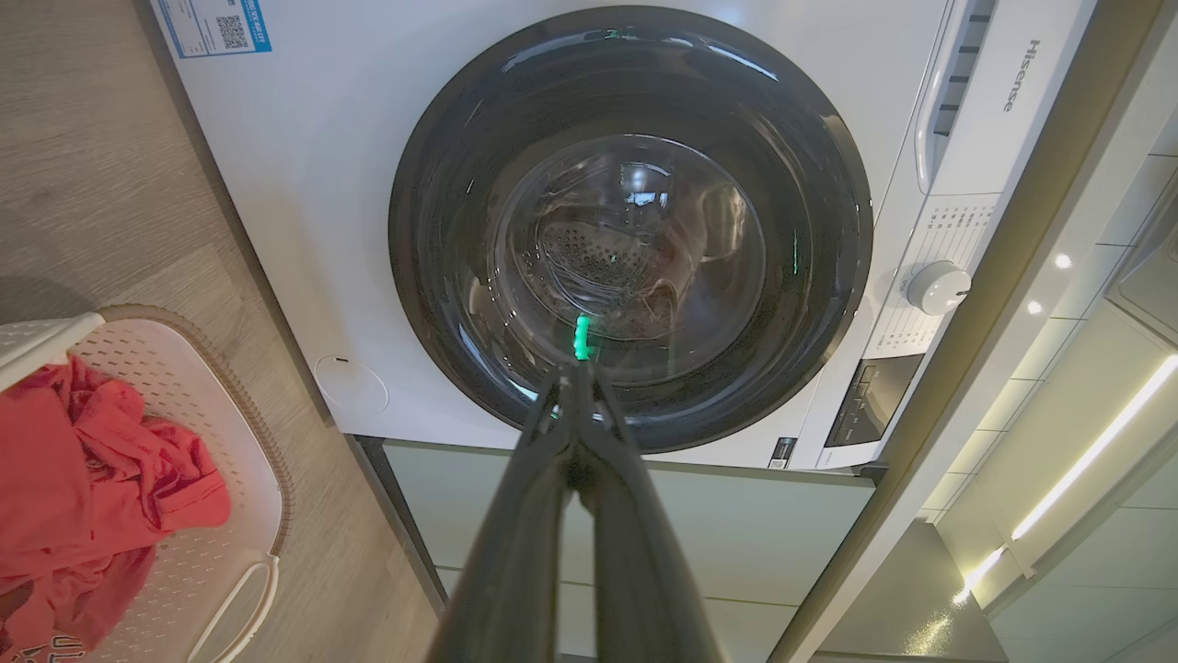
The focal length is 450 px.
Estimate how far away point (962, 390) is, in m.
0.503
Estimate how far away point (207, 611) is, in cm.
38.2
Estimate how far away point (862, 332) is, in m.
0.482
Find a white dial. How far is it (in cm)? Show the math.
Position in the image: (938, 287)
Opposite edges: (922, 311), (954, 263)
Apparent size = √((954 - 922)² + (311 - 263)²) = 58 px
True size ≈ 5.3 cm
Depth = focal length × true size / apparent size = 450 × 5.3 / 58 = 41.1 cm
